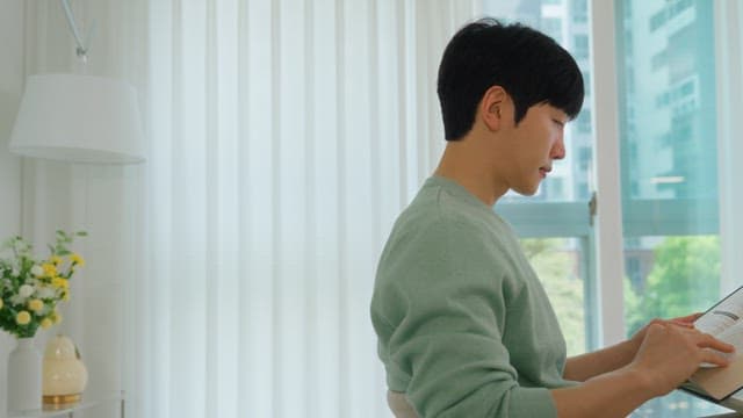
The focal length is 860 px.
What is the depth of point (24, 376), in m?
2.249
